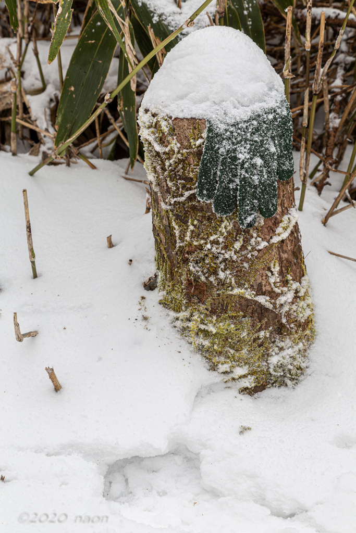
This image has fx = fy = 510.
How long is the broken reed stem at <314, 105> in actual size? 29.9 centimetres end to end.
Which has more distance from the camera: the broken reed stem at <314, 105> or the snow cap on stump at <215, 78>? The broken reed stem, it's more distant.
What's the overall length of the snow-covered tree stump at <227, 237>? around 44.8 centimetres
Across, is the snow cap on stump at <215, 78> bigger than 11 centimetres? Yep.
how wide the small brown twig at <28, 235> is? Probably around 0.6 centimetres.
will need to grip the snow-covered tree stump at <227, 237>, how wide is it I'd estimate 18.1 centimetres.
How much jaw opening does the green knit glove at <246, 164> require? Approximately 10.5 centimetres.
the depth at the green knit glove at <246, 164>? I'd say 58.3 centimetres.
